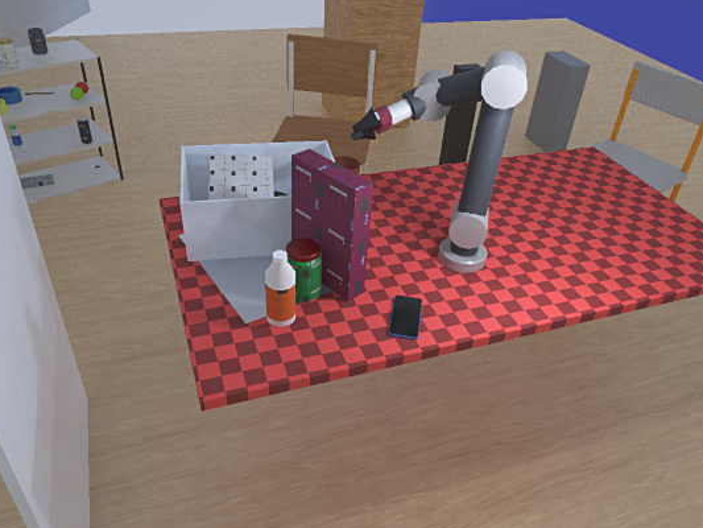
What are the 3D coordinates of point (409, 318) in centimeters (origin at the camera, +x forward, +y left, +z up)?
(138.3, -13.3, -12.5)

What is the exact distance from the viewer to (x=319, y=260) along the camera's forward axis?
53.97 inches

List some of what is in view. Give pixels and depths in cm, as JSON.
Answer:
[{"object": "phone", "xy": [405, 317], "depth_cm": 138.6}, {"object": "jar", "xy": [305, 267], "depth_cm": 135.2}, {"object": "bottle", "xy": [280, 291], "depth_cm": 128.9}, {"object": "box", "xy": [333, 218], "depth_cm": 134.3}]

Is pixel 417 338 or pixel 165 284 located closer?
pixel 417 338

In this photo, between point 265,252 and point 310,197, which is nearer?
point 310,197

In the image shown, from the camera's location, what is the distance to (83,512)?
1692mm

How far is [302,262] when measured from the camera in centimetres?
134.6

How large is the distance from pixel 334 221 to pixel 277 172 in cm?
47.7

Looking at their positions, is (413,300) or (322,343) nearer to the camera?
(322,343)

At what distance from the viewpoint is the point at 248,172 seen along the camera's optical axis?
1599mm

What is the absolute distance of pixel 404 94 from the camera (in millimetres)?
1458

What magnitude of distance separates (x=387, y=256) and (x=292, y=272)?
0.368m

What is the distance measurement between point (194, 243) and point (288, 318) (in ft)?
1.099

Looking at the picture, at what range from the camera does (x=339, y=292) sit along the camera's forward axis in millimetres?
1439

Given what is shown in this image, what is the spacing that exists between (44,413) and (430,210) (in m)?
1.135

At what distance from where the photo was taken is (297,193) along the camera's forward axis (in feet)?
4.606

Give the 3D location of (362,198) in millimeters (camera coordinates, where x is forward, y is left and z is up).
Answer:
(1278, -22, 139)

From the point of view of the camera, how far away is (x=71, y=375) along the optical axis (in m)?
1.882
